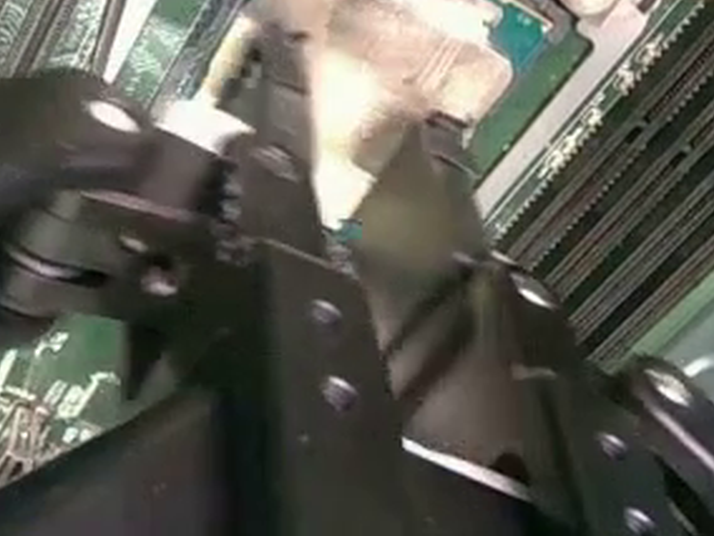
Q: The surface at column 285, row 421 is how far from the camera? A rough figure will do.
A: 76 millimetres
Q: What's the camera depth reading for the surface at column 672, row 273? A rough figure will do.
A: 197 millimetres
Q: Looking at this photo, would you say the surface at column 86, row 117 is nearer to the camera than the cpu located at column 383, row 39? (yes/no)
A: yes
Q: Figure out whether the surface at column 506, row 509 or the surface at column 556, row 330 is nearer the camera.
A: the surface at column 506, row 509
